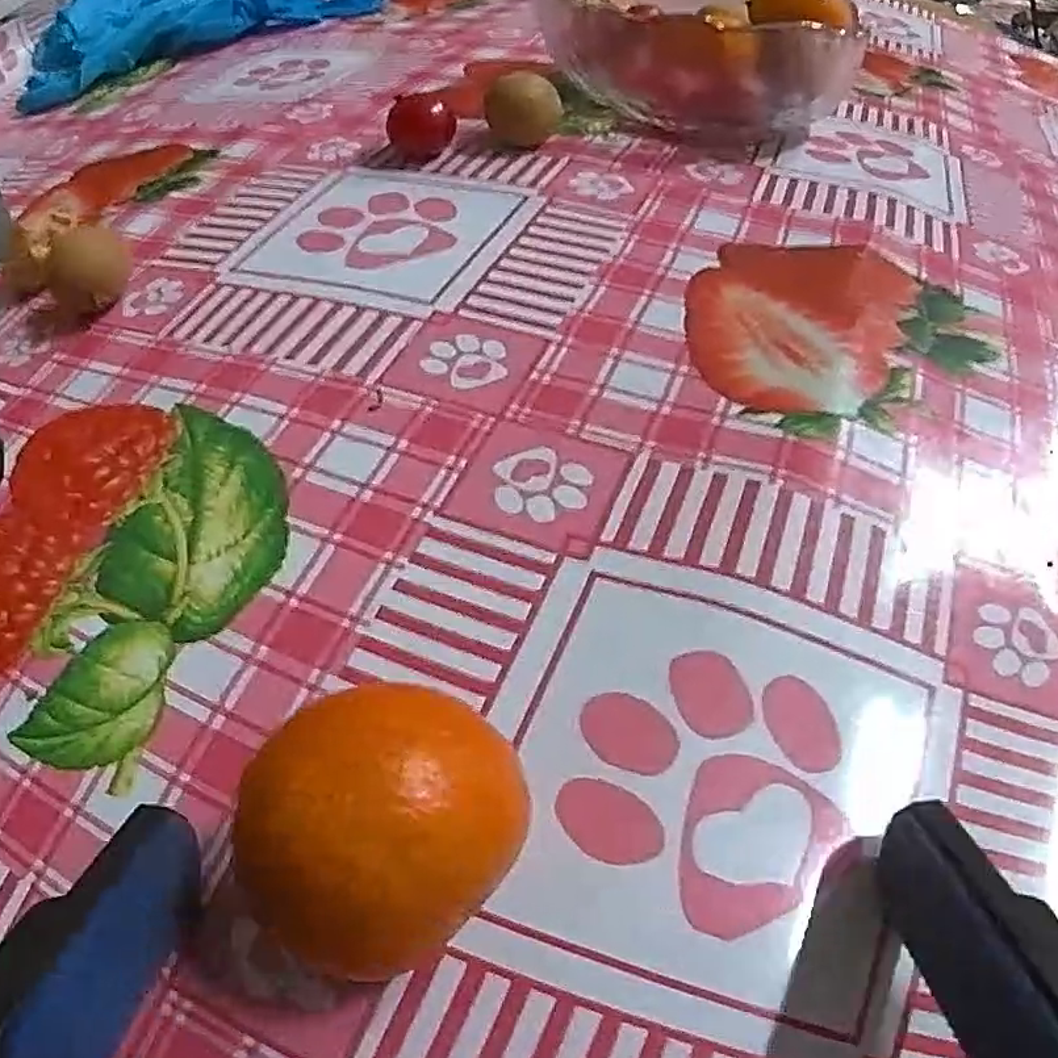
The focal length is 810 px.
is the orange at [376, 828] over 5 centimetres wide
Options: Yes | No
No
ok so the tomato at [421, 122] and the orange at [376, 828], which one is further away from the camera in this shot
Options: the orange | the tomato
the tomato
